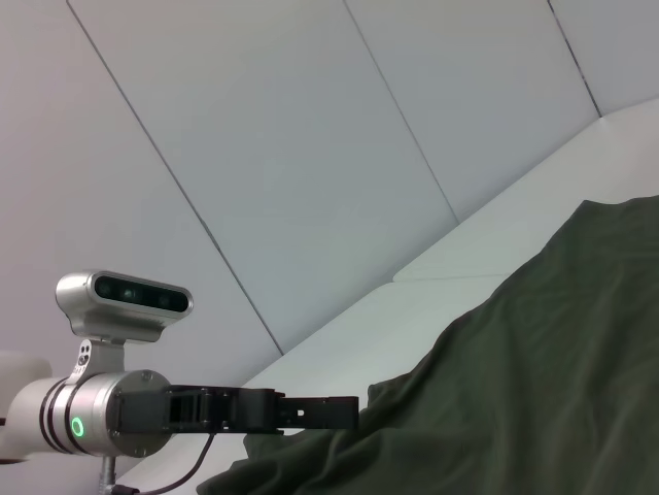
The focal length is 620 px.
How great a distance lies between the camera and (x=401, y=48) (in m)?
1.083

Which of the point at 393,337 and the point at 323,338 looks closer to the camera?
the point at 393,337

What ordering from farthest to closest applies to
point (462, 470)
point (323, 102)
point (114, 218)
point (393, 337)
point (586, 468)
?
1. point (323, 102)
2. point (114, 218)
3. point (393, 337)
4. point (462, 470)
5. point (586, 468)

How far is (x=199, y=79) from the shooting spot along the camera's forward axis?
931 mm

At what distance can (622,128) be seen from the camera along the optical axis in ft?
3.515

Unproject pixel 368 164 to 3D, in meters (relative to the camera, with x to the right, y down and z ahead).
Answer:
(0.055, -0.145, 1.047)

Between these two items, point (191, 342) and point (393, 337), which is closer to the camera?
point (393, 337)

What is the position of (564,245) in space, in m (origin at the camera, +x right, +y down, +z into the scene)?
(0.257, -0.006, 0.705)

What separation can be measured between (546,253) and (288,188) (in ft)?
1.399

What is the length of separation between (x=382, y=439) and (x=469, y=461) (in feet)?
0.272

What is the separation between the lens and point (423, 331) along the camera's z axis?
0.720 metres

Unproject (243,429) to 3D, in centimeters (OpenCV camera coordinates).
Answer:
(-5.3, 10.2, 36.0)

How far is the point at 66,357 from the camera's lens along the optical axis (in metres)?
0.832

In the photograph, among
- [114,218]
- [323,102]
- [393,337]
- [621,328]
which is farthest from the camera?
[323,102]

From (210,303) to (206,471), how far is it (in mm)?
284

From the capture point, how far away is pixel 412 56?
1.092 meters

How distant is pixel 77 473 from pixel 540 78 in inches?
40.42

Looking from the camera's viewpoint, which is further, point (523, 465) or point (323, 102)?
point (323, 102)

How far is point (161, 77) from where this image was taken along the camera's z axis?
90.8 cm

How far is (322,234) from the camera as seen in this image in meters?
1.003

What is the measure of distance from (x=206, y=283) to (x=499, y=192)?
56.6cm

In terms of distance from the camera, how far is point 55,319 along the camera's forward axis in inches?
32.67

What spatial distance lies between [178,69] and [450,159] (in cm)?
48.7
